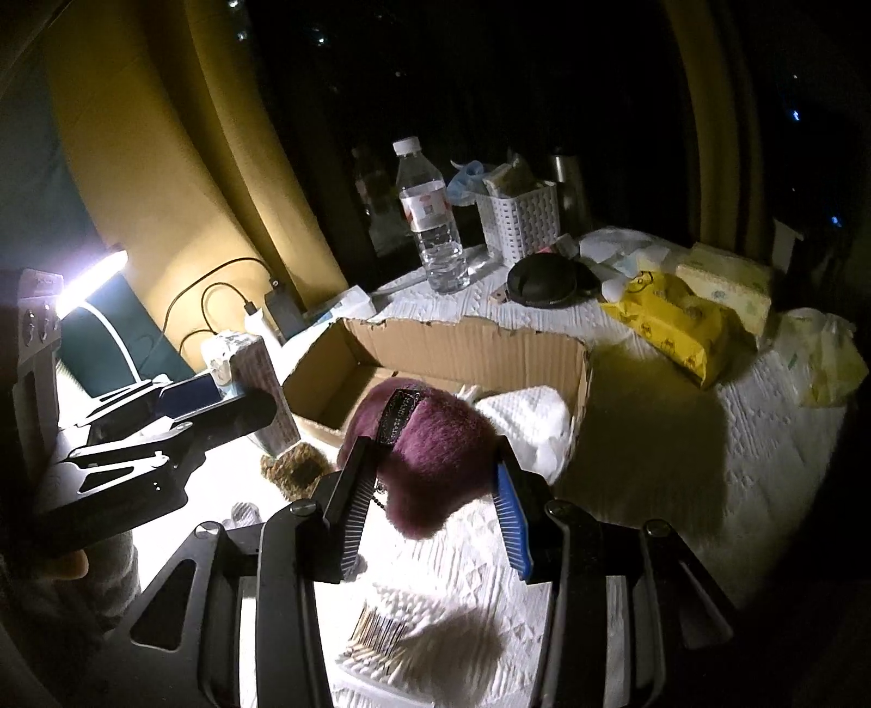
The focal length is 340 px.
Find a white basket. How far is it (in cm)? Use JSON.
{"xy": [521, 225], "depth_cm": 43.2}
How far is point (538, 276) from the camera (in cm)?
37.6
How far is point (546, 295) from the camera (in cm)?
37.1
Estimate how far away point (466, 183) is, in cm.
47.6
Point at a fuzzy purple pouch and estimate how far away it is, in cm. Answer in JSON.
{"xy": [440, 465], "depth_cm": 10.6}
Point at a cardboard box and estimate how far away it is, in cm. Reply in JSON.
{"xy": [355, 355], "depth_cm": 38.8}
